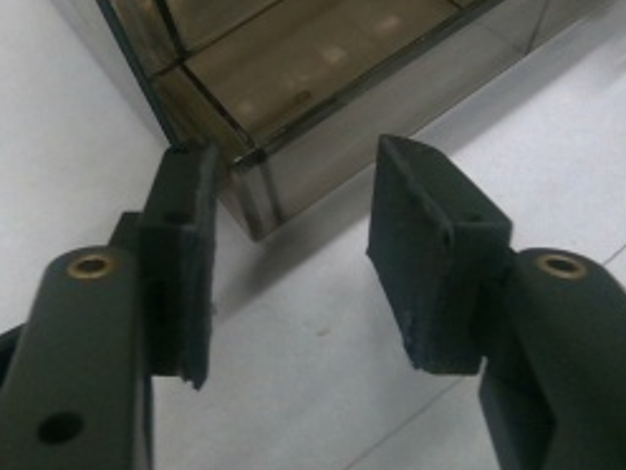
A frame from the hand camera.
I want to know how far point column 296, row 307 is from the camera. No need to be exact.
I'd estimate 12 centimetres.
I want to know how far point column 286, row 307 is from the camera. No need to be exact.
I'd estimate 12 centimetres.
I want to know how far point column 215, row 365 is from the camera. No need to be exact.
I'd estimate 11 centimetres.
I want to know how far point column 458, row 355 is from the camera. No need to be exact.
I'd estimate 8 centimetres.
I want to know how far point column 347, row 405 is from the camera. No need to be exact.
I'd estimate 11 centimetres.
I want to know how far point column 559, row 99 is from the camera. No need to be exact.
I'd estimate 13 centimetres.
I'm wondering how far point column 559, row 99 is from point column 215, row 365. No need to be exact.
Best guess: 10 centimetres.
Estimate the distance between the camera and point column 521, row 87. No need to be exact.
It's 14 centimetres away.
